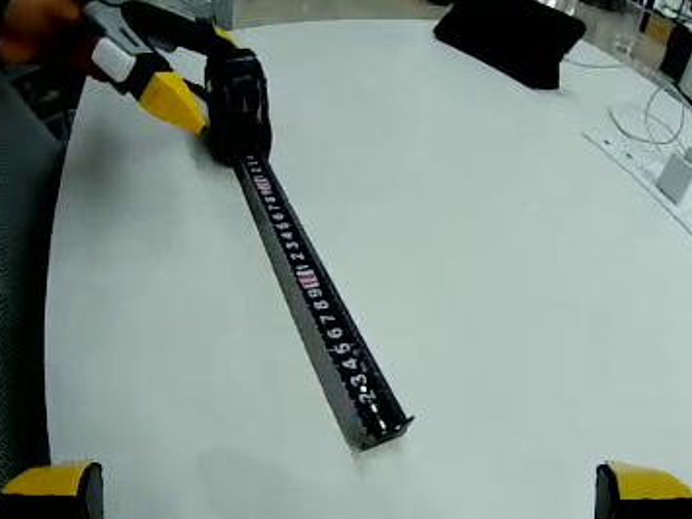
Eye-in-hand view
Which of these two is further from the camera: the surface at x=659, y=262, the surface at x=525, y=324?
The surface at x=659, y=262.
distance from camera to the surface at x=533, y=436?
19 centimetres.
camera to the surface at x=605, y=406 distance pls
20 centimetres.
